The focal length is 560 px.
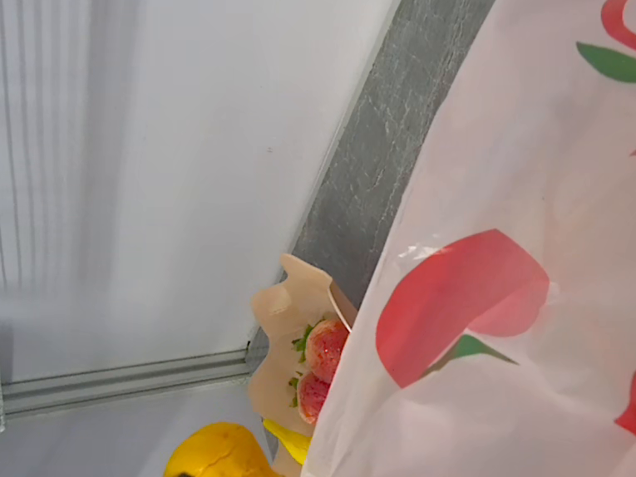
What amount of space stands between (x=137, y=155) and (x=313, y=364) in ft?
0.76

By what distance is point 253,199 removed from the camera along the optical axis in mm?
654

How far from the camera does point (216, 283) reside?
0.76 m

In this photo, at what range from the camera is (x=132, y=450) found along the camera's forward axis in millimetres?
828

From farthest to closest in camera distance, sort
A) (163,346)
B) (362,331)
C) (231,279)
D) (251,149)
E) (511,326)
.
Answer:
(163,346) → (231,279) → (251,149) → (362,331) → (511,326)

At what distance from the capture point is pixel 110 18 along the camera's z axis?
47.9 centimetres

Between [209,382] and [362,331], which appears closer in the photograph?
[362,331]

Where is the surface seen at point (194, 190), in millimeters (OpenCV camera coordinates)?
(-110, -40, 627)

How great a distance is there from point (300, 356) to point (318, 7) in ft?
0.95

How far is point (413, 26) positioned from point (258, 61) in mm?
144

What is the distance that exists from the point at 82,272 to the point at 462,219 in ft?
1.87

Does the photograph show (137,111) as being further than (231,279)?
No

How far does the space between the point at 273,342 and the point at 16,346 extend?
32.5cm

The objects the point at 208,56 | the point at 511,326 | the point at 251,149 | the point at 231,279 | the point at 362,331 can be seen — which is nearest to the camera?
the point at 511,326

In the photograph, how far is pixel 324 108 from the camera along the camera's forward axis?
57.7 cm

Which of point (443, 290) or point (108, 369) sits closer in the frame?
point (443, 290)

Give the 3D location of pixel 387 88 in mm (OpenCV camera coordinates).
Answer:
(59, -113, 474)

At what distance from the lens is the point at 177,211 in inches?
25.39

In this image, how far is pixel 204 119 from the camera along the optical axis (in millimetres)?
561

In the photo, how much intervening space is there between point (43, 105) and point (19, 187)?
0.288 feet

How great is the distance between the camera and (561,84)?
18.2cm

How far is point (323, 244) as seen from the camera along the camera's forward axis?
598 millimetres

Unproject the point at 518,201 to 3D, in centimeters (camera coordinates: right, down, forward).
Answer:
(6.5, -1.2, 17.7)
